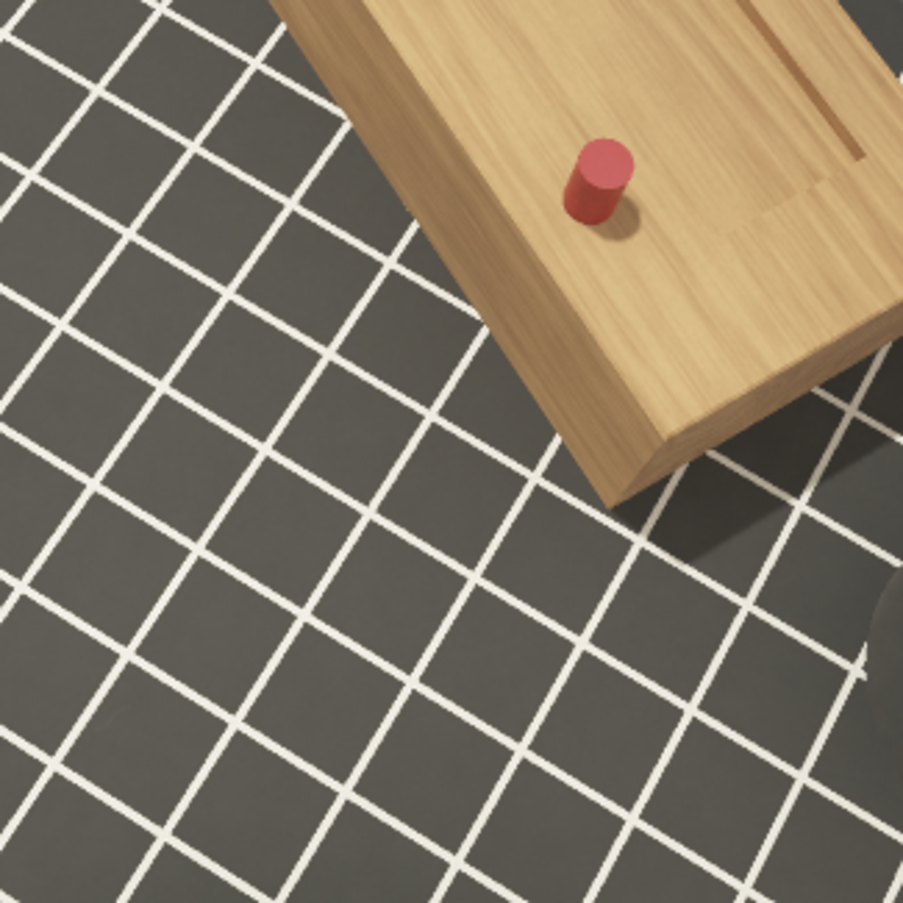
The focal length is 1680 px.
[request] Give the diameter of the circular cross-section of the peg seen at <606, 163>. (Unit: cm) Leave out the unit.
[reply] 0.8
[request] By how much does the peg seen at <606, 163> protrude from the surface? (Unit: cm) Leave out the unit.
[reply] 1.1
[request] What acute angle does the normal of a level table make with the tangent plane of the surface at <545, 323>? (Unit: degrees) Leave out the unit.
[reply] 0
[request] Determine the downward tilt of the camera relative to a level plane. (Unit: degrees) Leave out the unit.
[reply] 70
